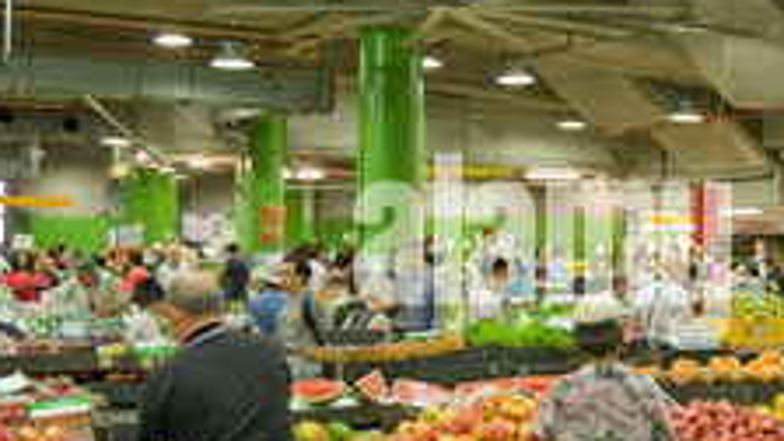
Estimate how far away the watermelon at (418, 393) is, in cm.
566.0
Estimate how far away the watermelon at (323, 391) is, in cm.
507.0
